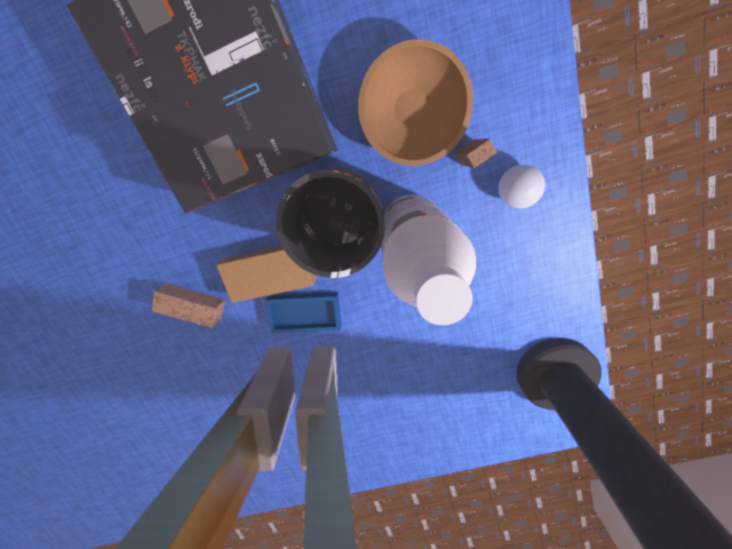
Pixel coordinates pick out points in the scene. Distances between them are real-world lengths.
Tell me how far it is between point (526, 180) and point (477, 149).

approximately 6 centimeters

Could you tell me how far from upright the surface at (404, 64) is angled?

approximately 44°

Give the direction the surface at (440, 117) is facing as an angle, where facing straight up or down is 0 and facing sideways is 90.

approximately 36°

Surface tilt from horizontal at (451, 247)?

approximately 63°

